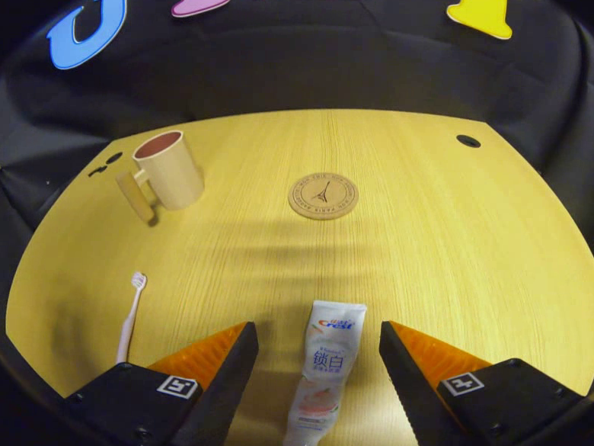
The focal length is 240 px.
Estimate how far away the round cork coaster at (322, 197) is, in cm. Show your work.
Actual span ≈ 9.4 cm
Edge pixels: (289, 196), (358, 196)
Span in pixels = 358 - 289 = 69 px
Depth = focal length * actual span / span in pixels = 240 * 9.4 / 69 = 32.7 cm
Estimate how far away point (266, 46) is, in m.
0.351
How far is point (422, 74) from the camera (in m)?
0.401
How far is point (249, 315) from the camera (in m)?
0.209
